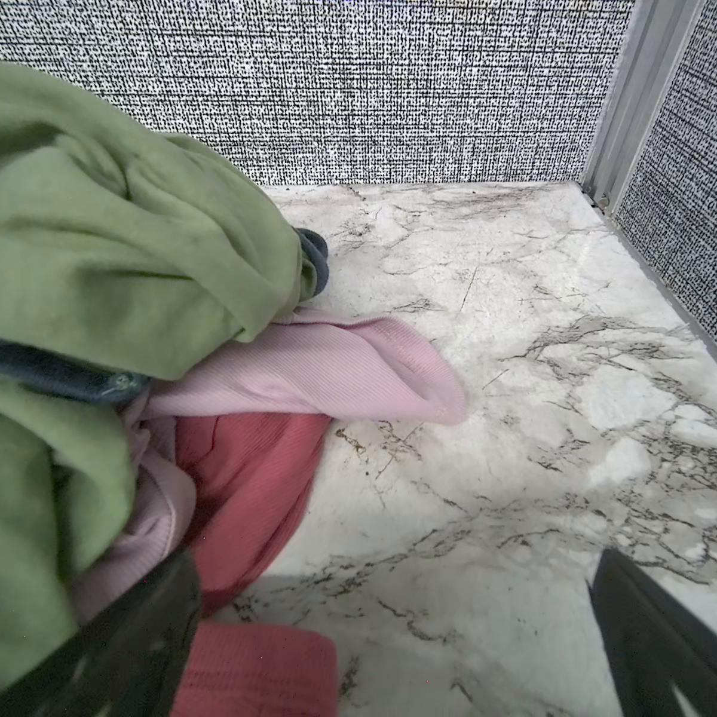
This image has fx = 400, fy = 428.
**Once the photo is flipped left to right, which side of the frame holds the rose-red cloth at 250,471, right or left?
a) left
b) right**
b

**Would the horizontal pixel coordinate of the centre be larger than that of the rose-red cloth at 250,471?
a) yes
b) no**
a

